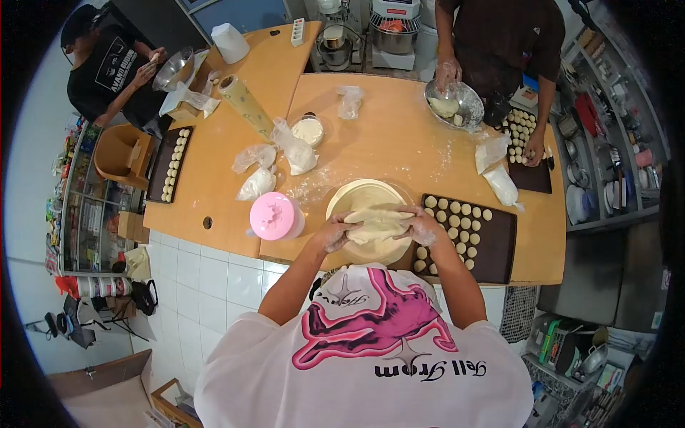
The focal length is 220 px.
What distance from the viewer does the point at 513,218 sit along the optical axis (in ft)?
1.885

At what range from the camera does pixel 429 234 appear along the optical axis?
457 mm

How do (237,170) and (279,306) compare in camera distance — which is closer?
(279,306)

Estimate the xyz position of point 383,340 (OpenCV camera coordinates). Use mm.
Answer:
(52, 161, 245)

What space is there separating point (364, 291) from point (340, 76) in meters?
0.757

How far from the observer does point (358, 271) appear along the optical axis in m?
0.420

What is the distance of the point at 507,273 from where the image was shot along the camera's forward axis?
564 millimetres

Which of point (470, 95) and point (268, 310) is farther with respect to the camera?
point (470, 95)

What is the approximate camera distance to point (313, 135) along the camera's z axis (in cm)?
66.2

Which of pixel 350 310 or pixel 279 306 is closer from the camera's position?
pixel 350 310

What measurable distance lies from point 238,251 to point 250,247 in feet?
0.179

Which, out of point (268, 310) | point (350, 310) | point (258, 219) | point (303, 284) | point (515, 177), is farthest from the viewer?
point (515, 177)

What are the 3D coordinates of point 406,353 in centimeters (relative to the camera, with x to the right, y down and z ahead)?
(7.5, 16.3, 21.3)

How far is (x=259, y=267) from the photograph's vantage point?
4.550 ft

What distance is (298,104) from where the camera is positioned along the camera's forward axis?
0.727 metres

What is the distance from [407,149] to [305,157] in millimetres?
323

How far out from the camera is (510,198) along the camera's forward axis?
0.567 meters

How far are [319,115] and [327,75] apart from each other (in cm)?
19.8

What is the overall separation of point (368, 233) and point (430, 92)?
0.546 m

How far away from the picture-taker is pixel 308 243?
0.488 metres

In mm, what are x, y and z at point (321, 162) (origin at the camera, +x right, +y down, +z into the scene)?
(-67, -169, 686)

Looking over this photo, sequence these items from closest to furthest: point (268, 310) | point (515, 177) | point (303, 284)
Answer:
point (268, 310) → point (303, 284) → point (515, 177)

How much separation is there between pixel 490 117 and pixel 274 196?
76.2 cm
